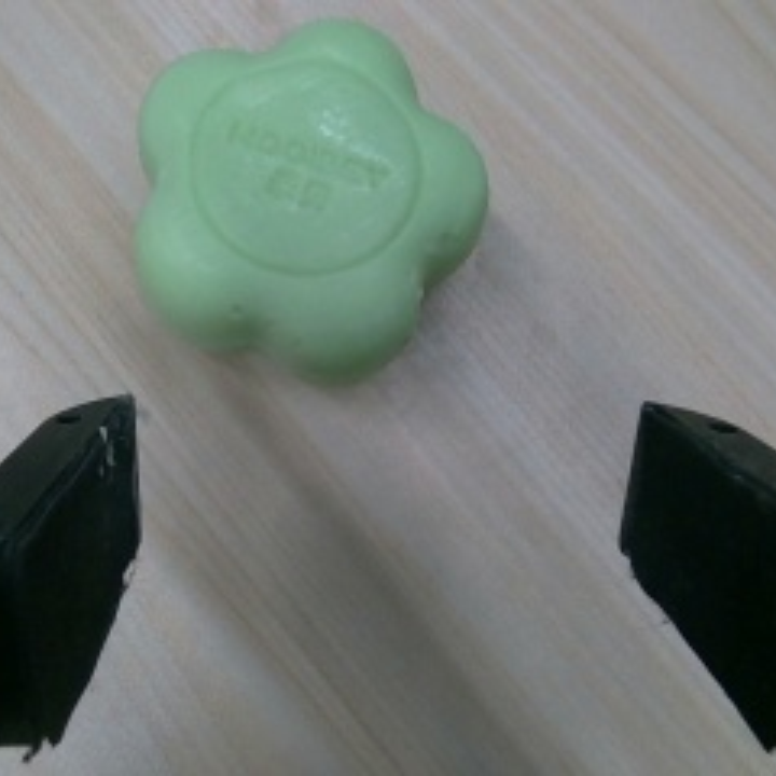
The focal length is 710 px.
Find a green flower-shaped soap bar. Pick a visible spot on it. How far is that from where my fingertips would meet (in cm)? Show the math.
Where the fingertips would meet: at (368, 428), depth ≈ 11.2 cm
Green flower-shaped soap bar: at (315, 211), depth ≈ 11.6 cm
Forward = object depth - fingertip depth = 11.6 - 11.2 = 0.4 cm
Right of the fingertips ≈ -0.8 cm
Down from the fingertips ≈ -3.6 cm
Straight-line distance = √(forward² + right² + down²) = √(0.4² + (-0.8)² + (-3.6)²) = 3.7 cm
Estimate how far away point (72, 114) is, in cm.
15.3
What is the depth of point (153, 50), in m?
0.156
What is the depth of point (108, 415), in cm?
8.6
